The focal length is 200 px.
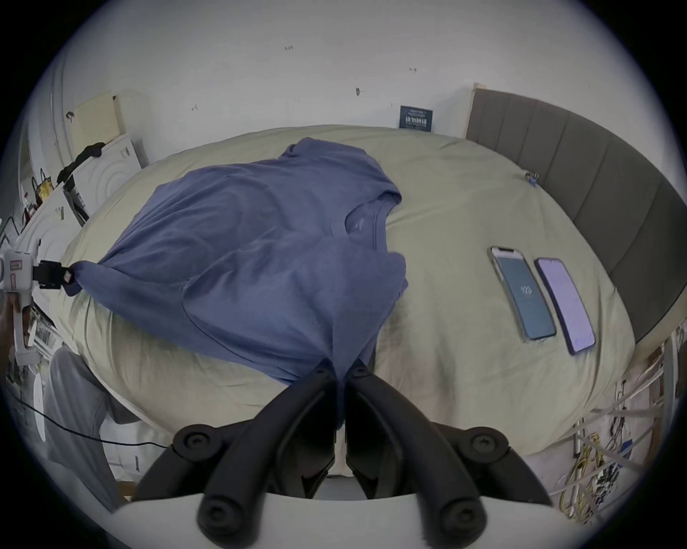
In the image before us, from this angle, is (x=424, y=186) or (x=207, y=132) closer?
(x=424, y=186)

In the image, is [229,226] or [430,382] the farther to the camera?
[229,226]

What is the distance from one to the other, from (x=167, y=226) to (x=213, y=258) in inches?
7.43

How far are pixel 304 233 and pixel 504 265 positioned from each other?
0.278 metres

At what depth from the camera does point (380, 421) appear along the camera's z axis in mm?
59

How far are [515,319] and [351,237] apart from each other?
0.735ft

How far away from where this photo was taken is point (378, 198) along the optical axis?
1.019 feet

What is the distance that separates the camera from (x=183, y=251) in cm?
22.9

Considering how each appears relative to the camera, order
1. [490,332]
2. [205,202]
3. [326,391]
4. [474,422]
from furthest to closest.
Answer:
[205,202] → [490,332] → [474,422] → [326,391]

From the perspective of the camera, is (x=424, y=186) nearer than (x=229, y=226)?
No

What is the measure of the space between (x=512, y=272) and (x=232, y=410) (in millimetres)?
357

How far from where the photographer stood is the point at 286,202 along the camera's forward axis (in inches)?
11.98

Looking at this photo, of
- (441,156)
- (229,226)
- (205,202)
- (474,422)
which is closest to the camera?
(474,422)

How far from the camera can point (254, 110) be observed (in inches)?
31.86

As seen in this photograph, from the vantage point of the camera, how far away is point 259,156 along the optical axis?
0.488 m

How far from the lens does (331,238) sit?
0.759 ft

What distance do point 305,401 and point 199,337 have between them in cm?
16.0

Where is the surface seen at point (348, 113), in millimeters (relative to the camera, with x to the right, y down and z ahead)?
(26, -842, 846)

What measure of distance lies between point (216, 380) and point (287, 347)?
8.1 cm

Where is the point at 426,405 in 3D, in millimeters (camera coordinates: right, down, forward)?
(67, 106, 134)

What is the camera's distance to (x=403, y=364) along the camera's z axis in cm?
15.8

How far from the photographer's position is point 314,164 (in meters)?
0.390

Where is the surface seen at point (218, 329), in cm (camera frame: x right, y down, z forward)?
(-11.7, 5.1, 16.2)
